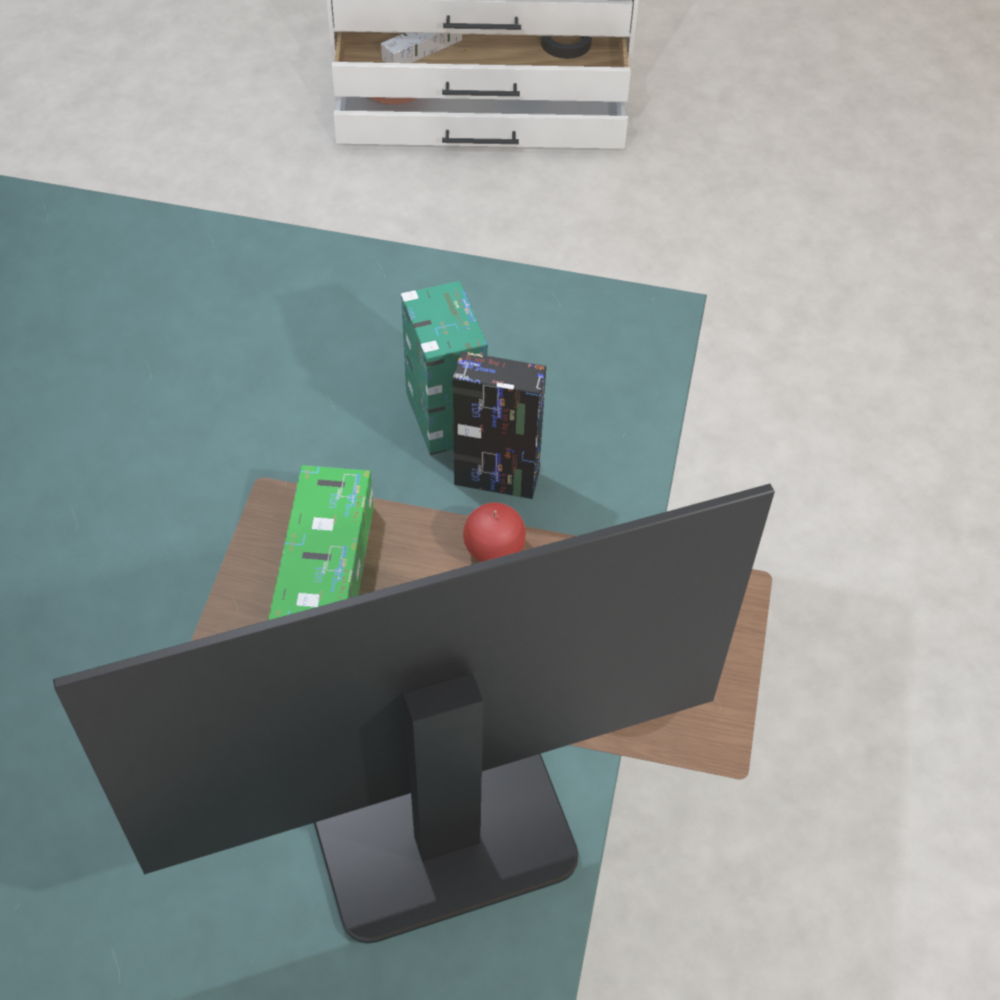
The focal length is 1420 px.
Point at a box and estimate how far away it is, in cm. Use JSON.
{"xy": [497, 424], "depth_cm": 143.5}
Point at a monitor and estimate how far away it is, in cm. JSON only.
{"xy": [416, 713], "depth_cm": 105.7}
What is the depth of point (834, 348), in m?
2.662
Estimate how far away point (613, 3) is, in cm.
285.0
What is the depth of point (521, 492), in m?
1.518
